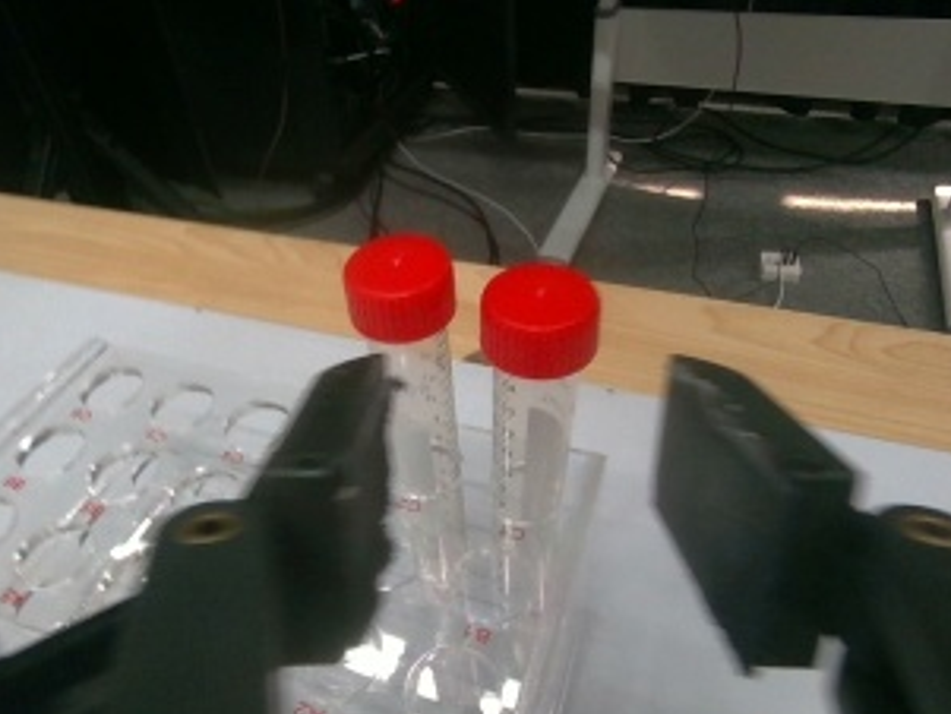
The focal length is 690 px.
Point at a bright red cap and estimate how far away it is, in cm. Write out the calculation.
Position in the image: (399, 270)
Edge pixels: (345, 289), (453, 289)
Apparent size = 453 - 345 = 108 px
Physical size: about 2.0 cm
Depth = focal length * physical size / apparent size = 690 * 2.0 / 108 = 12.8 cm
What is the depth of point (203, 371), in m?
0.197
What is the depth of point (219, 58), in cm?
133.6
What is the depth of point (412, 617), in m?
0.139
